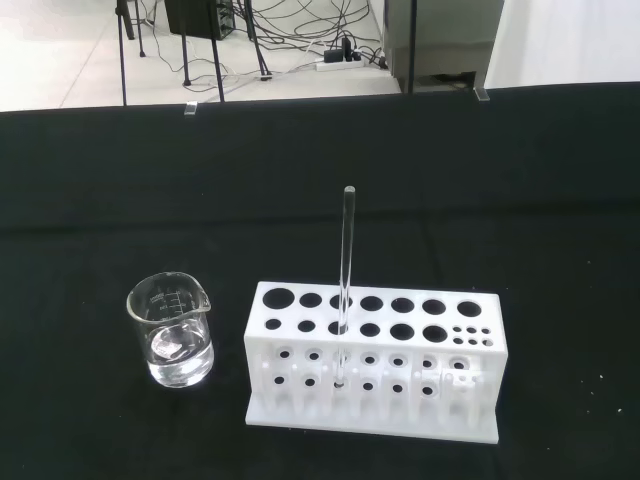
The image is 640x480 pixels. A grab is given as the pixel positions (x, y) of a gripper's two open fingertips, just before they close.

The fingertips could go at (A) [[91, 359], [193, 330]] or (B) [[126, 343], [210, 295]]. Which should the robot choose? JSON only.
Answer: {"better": "B", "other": "finger_hits_object"}

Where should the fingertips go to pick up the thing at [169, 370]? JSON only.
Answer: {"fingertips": [[122, 331], [217, 303]]}

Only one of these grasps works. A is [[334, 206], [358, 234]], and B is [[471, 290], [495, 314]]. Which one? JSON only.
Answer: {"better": "A", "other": "finger_hits_object"}

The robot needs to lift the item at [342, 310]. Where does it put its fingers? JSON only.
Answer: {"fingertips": [[358, 240], [364, 205]]}

